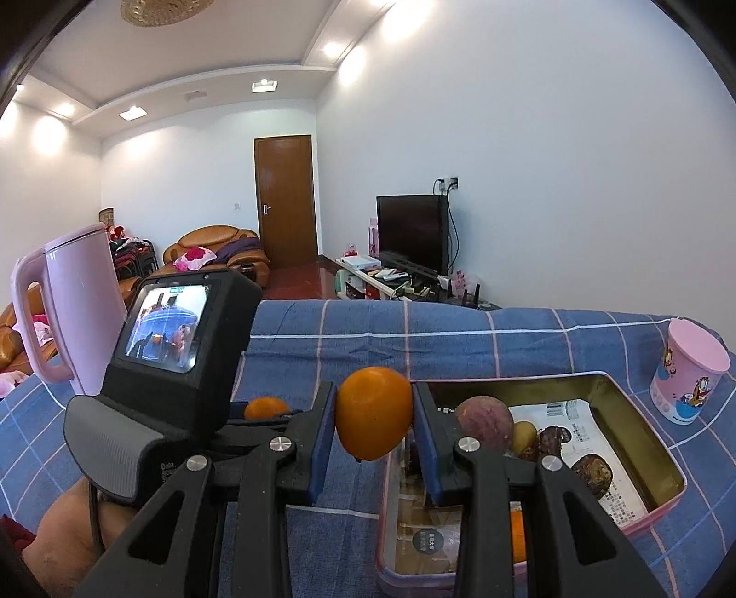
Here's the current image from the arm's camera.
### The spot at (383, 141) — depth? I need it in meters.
2.012 meters

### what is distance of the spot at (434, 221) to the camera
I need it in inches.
57.1 inches

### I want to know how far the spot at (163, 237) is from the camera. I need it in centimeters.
313.8 centimeters

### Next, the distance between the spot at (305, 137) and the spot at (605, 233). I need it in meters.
4.202 meters

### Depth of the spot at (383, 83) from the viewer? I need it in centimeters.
178.9 centimeters

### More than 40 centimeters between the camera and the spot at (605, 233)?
Yes

